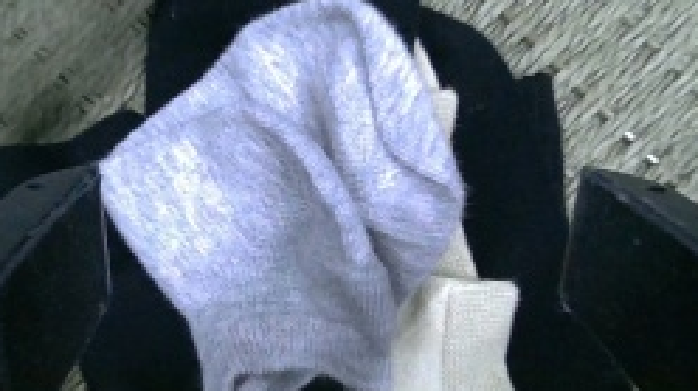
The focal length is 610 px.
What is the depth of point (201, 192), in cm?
14.7
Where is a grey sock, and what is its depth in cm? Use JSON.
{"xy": [282, 189], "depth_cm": 14.0}
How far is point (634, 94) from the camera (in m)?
0.186
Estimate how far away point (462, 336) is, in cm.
15.8
